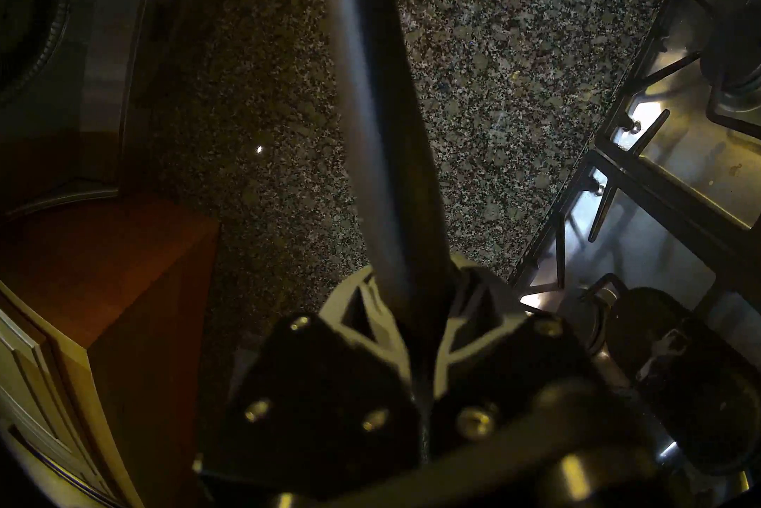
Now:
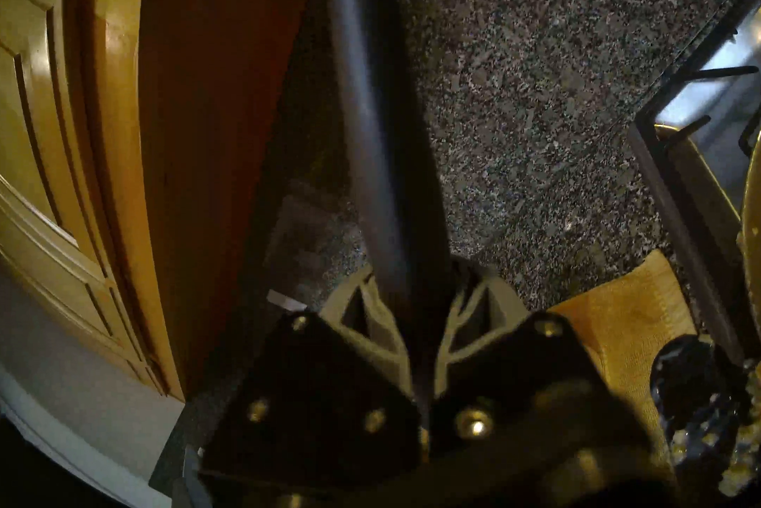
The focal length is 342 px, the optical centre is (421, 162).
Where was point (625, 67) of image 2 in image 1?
hidden
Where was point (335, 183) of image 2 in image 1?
hidden
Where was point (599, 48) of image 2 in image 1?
hidden
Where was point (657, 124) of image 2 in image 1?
hidden
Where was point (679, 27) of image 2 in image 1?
[509, 243]
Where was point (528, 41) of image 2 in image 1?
hidden
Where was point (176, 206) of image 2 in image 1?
[135, 436]
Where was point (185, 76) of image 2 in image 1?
[123, 369]
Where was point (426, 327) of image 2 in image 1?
on the gripper
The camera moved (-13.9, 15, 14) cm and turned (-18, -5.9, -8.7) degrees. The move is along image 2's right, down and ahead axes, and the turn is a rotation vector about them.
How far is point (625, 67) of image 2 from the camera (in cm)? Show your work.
Match in image 1: hidden, so can't triangulate
Depth ≈ 42.0 cm
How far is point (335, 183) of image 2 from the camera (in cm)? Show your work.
Match in image 1: hidden, so can't triangulate
Depth ≈ 62.5 cm
